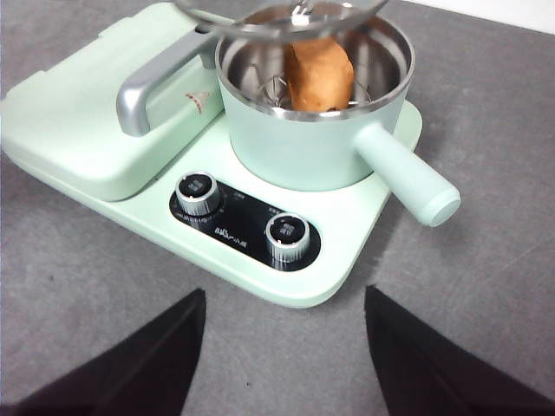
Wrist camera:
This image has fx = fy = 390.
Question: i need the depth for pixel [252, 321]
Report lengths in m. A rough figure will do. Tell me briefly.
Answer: In camera coordinates, pixel [252, 321] has a depth of 0.32 metres.

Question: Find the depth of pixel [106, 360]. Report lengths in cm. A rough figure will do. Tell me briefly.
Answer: Measured from the camera, pixel [106, 360] is 8 centimetres away.

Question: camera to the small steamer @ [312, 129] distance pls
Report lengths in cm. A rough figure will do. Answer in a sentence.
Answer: The range from the camera to the small steamer @ [312, 129] is 28 centimetres.

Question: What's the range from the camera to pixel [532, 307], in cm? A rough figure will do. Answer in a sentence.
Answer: From the viewpoint of this photo, pixel [532, 307] is 33 centimetres away.

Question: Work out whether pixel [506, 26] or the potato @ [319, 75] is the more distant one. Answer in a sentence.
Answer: Between the potato @ [319, 75] and pixel [506, 26], the one that lies farther from the camera is pixel [506, 26].

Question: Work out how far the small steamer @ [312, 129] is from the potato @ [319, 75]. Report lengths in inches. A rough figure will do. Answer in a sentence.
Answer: The direct distance between the small steamer @ [312, 129] and the potato @ [319, 75] works out to 2 inches.

